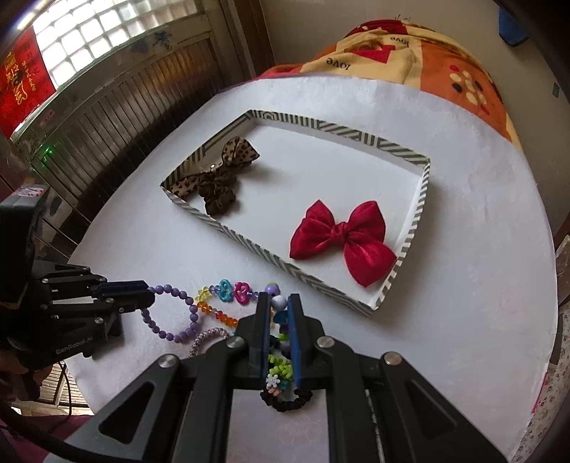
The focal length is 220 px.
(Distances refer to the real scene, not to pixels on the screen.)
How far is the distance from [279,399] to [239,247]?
169 millimetres

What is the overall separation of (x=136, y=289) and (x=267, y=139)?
0.309m

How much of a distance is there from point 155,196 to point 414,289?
0.405 meters

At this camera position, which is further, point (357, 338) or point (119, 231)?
point (119, 231)

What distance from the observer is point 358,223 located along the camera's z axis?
0.203 metres

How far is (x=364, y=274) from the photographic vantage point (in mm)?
193

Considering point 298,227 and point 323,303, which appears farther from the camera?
point 298,227

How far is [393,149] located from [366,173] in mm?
57

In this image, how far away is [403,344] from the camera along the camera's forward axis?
0.545 feet

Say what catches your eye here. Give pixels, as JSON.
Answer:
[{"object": "multicolour bead bracelet", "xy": [279, 302]}, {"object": "patterned blanket", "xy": [409, 49]}, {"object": "purple bead bracelet", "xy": [177, 313]}]

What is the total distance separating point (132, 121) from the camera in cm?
42.1

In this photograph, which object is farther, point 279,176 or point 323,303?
point 279,176

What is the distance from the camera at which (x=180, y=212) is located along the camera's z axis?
11.86 inches

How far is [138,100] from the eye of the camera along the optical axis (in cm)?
39.9

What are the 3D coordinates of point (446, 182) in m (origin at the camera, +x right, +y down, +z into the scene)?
(0.256, -0.091, 0.242)

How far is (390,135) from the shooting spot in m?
0.283

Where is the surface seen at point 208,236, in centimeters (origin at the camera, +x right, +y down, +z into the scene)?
(-8.4, -0.8, 26.8)

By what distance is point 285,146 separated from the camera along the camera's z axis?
1.080 feet
